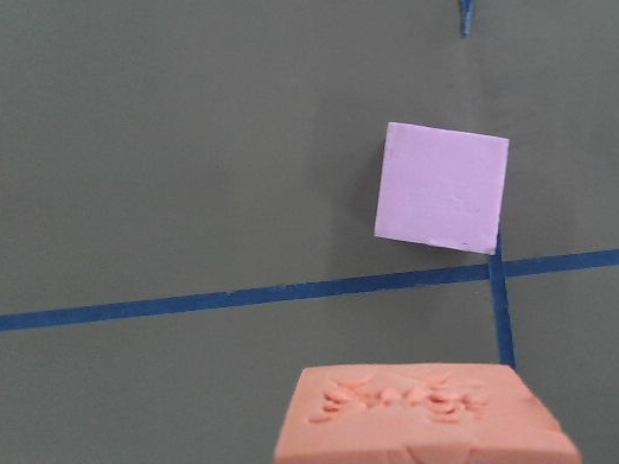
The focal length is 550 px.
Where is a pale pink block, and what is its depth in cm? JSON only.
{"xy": [442, 177], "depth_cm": 28.1}
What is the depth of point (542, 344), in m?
0.341
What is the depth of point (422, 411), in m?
0.132
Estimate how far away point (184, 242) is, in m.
0.342
